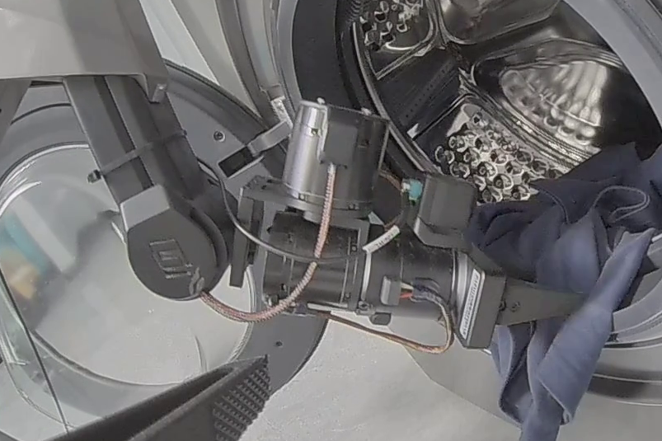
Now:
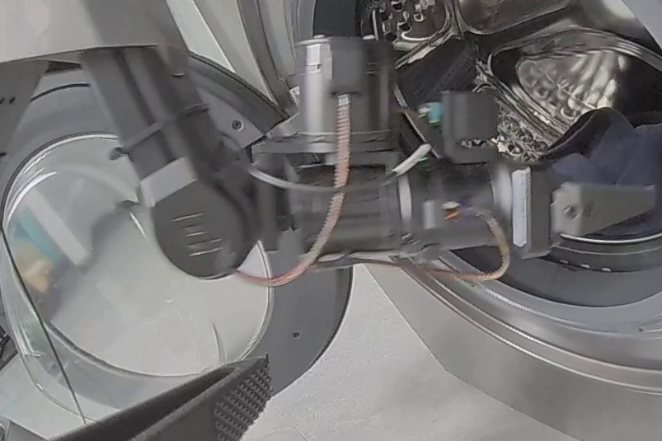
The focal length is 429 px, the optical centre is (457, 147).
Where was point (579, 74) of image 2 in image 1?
[562, 84]
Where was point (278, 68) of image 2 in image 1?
[259, 78]
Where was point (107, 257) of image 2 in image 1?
[92, 264]
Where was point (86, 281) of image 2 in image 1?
[72, 288]
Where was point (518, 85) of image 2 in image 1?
[500, 95]
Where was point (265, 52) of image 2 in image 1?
[246, 61]
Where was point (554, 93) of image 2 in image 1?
[537, 103]
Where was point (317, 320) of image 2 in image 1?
[300, 329]
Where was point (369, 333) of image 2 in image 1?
[353, 342]
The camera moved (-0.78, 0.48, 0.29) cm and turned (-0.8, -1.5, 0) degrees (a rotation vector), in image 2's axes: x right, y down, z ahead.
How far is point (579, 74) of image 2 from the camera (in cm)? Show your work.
Same point in image 1: (562, 84)
Lens distortion: small
Without the rotation = (562, 84) rotated by (0.8, 1.5, 0) degrees = (574, 77)
Disparity in x = 574 - 579 = -5 px, too small to triangulate
Depth ≈ 54.1 cm
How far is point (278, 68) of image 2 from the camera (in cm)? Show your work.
Same point in image 1: (259, 78)
Lens distortion: too large to triangulate
Depth ≈ 37.1 cm
